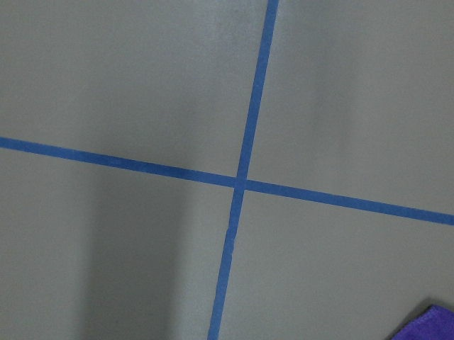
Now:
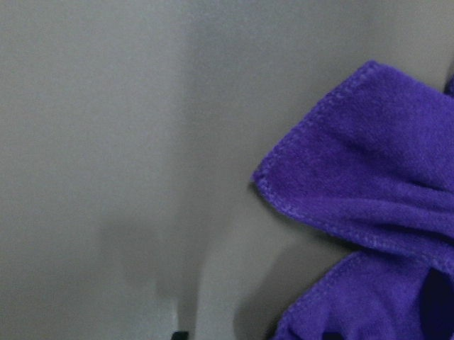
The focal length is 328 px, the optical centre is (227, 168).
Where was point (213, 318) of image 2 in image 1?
out of view
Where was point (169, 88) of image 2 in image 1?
[337, 313]
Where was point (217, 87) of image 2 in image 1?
[358, 312]
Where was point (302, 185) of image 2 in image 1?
out of view
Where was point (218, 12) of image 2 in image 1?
[359, 279]
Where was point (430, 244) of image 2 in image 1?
out of view
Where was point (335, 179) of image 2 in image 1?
out of view
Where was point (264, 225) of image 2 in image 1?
out of view
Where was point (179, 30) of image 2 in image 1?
[342, 287]
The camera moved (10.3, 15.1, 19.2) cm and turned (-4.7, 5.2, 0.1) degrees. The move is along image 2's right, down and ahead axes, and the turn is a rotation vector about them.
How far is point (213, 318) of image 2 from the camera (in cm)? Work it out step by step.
Match in image 1: out of view, so can't triangulate
Depth by eye ≈ 16.1 cm
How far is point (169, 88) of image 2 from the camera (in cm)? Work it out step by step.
Match in image 1: (337, 313)
Lens distortion: small
Corrected for the turn = (337, 313) rotated by (4.7, -5.2, -0.1) degrees = (302, 279)
Shift in y = 279 - 88 = 191 px
Pixels from centre = 279 - 168 = 111 px
Depth = (focal length * move down - pixels from centre * move ahead) / shift = (328 * 15.1 - 111 * 19.2) / 191 = (4952.8 - 2131.2) / 191 = 2821.6 / 191 = 14.8 cm
